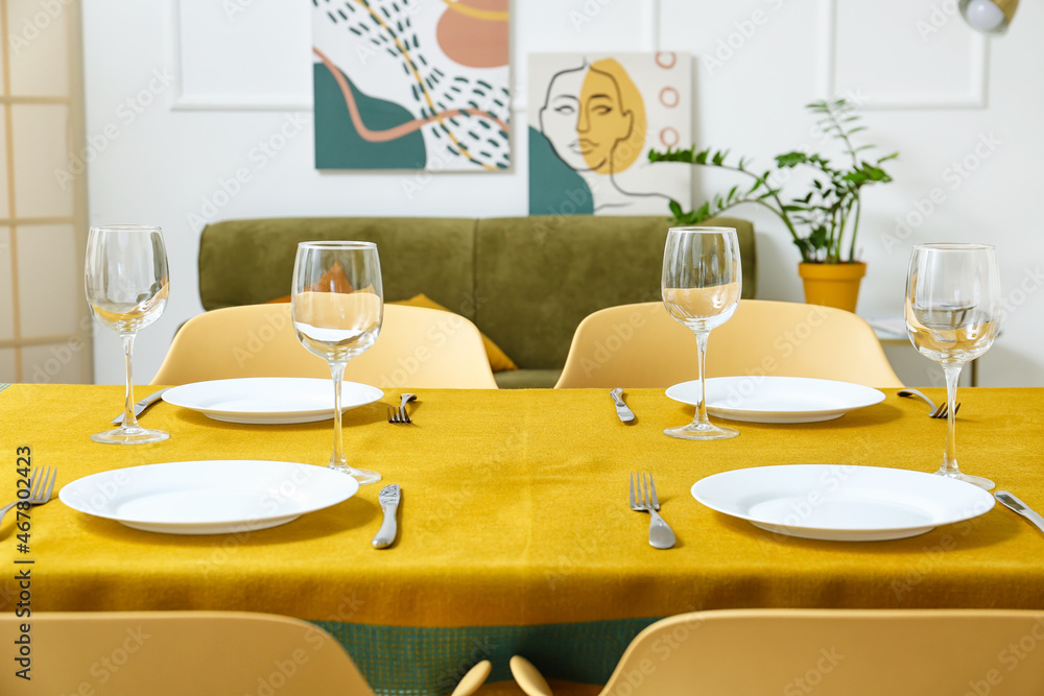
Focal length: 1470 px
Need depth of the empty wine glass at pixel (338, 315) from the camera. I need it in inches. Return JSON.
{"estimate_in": 49.3}
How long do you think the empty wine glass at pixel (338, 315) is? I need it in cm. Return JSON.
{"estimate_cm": 19.8}
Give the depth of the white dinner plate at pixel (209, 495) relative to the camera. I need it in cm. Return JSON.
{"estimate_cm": 122.8}
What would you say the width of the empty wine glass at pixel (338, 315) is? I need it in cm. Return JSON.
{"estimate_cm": 7.7}
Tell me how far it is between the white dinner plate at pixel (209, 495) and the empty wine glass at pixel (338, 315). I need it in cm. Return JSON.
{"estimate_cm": 18.5}
